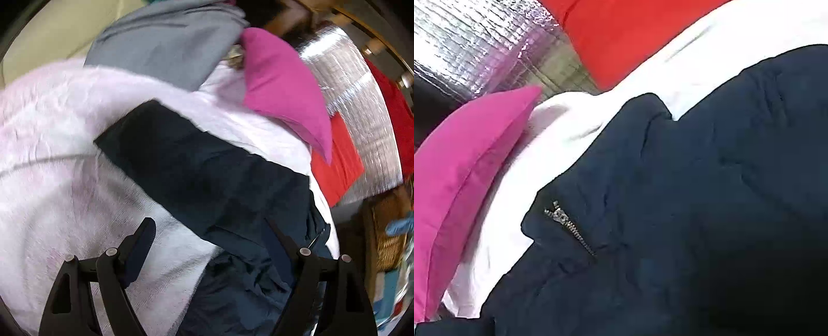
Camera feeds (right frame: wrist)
Operator: Find the depth of the silver foil mat located at (460, 31).
Robot: 33.2 inches
Operator: What distance is the metal zipper located at (568, 223) from the camera at?
Robot: 12.3 inches
Operator: Compare the depth of the spot at (643, 277) and the spot at (586, 32). Which is farther?
Robot: the spot at (586, 32)
